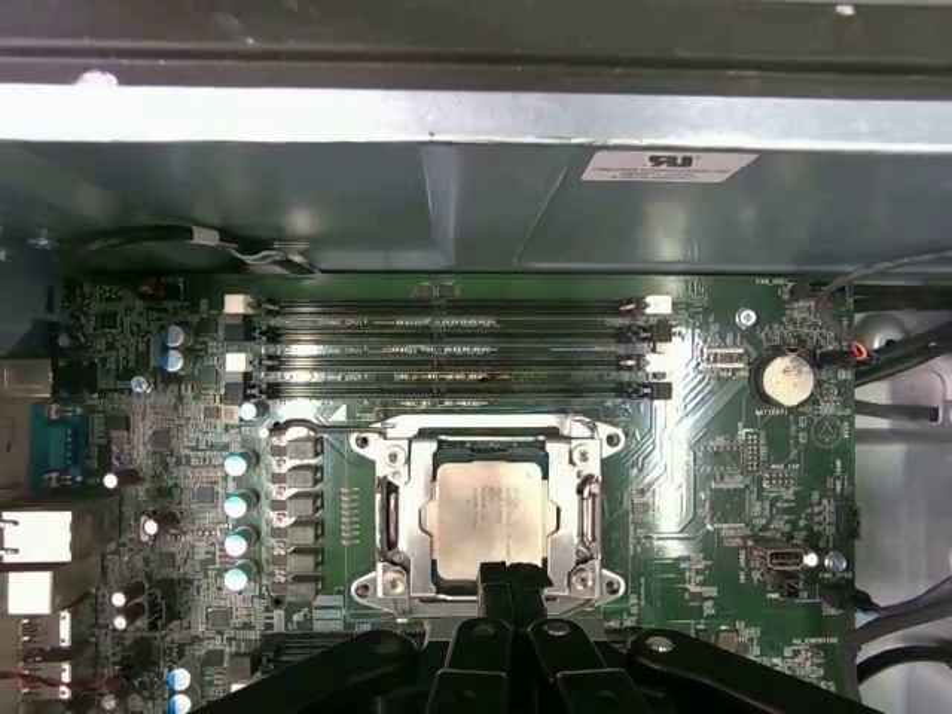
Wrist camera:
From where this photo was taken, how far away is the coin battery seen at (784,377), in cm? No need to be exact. Around 22 centimeters.
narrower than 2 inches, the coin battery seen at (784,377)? Yes.
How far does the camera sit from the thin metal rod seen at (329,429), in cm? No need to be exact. 22 centimeters.
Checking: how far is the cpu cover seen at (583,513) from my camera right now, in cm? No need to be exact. The camera is 22 centimeters from the cpu cover seen at (583,513).
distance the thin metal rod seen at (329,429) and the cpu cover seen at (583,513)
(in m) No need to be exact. They're about 0.10 meters apart.
